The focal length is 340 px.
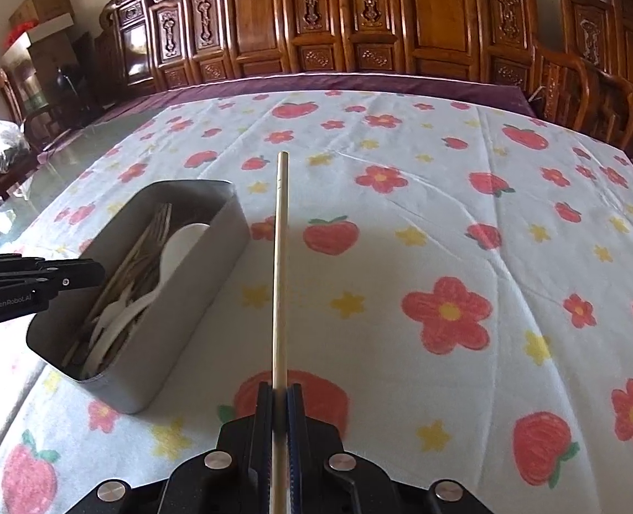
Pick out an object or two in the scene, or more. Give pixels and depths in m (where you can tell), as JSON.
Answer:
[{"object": "light wooden chopstick", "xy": [279, 268]}, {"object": "box", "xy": [192, 291], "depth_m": 0.236}]

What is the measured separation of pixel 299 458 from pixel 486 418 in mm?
156

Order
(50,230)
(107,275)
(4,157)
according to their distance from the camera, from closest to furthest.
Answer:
(107,275) < (50,230) < (4,157)

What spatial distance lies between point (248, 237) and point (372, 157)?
18.9cm

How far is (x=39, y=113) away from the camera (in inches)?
47.39

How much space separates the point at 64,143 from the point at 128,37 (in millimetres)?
685

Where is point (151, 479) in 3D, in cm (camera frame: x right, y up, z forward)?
(-10.3, -13.8, 16.3)

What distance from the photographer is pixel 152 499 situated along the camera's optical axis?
5.9 centimetres

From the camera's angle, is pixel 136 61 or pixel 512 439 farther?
pixel 136 61

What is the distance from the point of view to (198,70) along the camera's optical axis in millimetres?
1325

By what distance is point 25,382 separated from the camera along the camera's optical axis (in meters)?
0.220

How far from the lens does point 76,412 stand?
19.8cm

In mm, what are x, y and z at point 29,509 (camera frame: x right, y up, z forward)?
(-219, -185, 133)

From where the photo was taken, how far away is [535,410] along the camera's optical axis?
0.562 feet

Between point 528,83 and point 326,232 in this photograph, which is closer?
point 326,232

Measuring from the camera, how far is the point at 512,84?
3.044ft

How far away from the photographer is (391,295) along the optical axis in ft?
0.819

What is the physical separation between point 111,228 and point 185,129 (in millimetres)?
364
